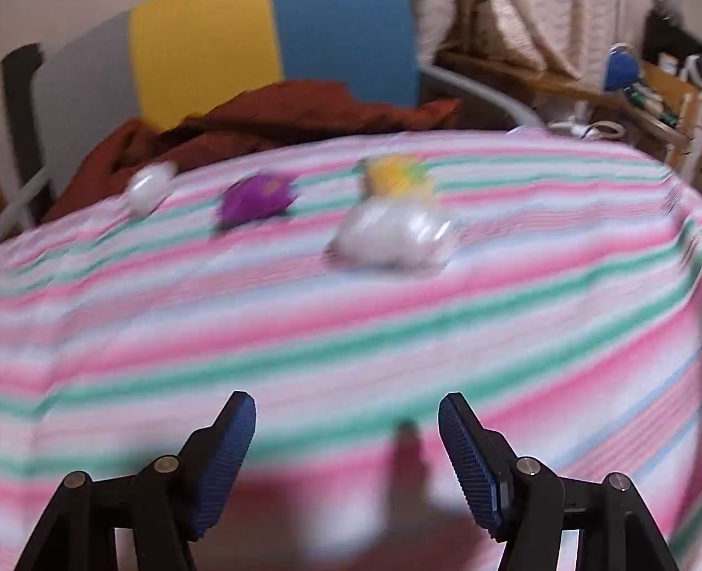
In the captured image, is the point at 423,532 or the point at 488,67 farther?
the point at 488,67

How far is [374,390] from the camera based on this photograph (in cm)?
15.2

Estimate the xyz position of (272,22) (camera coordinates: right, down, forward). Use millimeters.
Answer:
(-189, -659, 638)

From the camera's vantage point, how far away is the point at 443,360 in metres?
0.162

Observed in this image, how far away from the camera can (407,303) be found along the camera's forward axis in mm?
190

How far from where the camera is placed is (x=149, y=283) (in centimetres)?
20.9

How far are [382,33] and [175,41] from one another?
1.745 ft

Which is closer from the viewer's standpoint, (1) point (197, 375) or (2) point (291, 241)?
(1) point (197, 375)

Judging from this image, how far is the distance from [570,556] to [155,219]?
0.371 m

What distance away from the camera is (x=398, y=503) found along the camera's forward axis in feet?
0.369

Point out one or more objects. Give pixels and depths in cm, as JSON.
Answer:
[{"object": "purple packet", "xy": [255, 203], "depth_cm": 24.0}, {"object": "striped cloth", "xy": [294, 341], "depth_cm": 17.3}, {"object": "yellow packet", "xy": [395, 176], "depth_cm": 25.8}, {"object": "white bag", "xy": [393, 242], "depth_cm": 19.6}]

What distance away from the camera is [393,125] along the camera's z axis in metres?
0.426

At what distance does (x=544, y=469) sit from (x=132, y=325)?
0.222 m

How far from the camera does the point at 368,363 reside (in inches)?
6.42

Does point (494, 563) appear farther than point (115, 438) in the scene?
No

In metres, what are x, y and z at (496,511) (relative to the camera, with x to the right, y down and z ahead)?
(0.034, 0.052, 0.060)

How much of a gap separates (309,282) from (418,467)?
124 millimetres

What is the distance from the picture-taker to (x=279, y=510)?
0.364 feet
